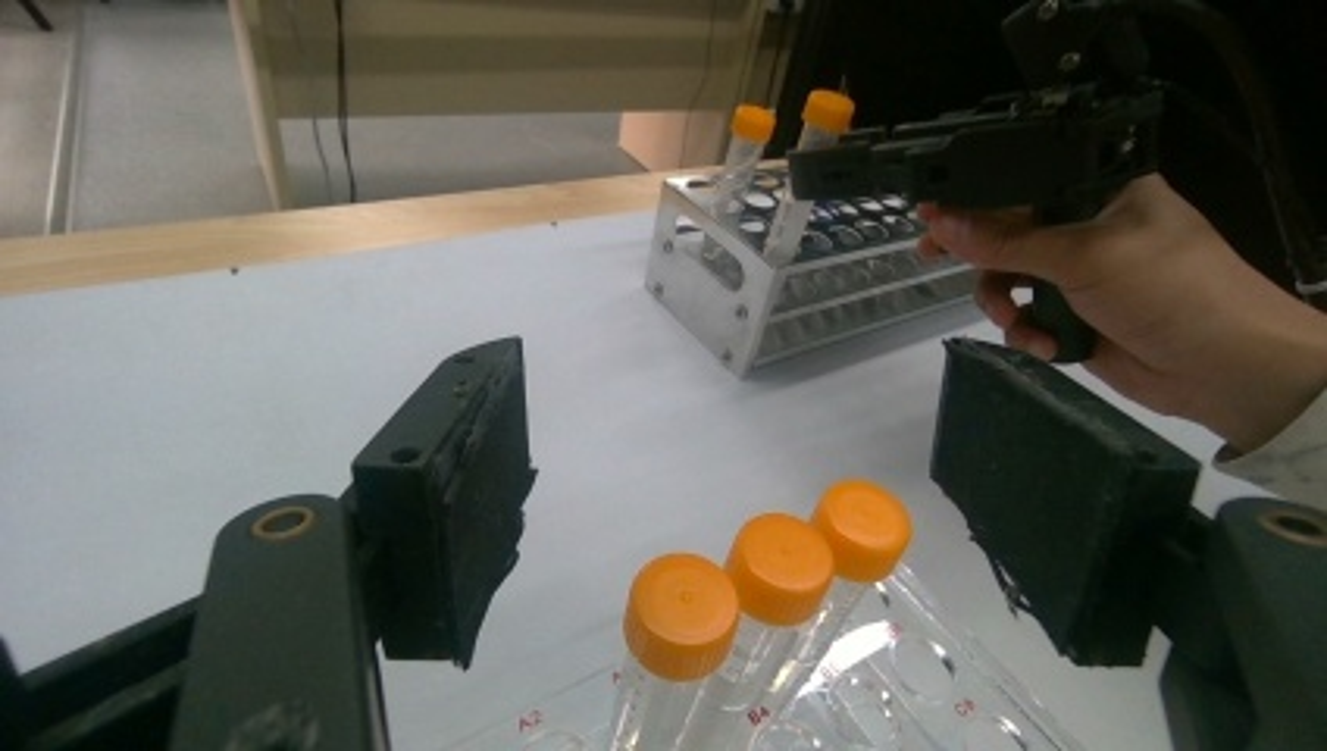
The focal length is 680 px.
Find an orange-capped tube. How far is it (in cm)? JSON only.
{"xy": [680, 618], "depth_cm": 12.2}
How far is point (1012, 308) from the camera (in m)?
0.292
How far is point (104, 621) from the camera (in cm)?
22.1
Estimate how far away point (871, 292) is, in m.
0.400
